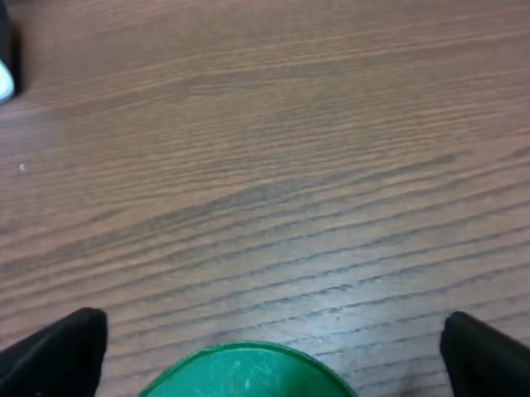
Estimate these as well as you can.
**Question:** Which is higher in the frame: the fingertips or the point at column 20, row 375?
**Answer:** The fingertips are higher in the frame.

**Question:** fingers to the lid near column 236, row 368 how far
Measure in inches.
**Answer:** Something like 0.8 inches.

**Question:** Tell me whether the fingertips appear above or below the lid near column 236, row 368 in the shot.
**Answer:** In the shot, the fingertips are above the lid near column 236, row 368.

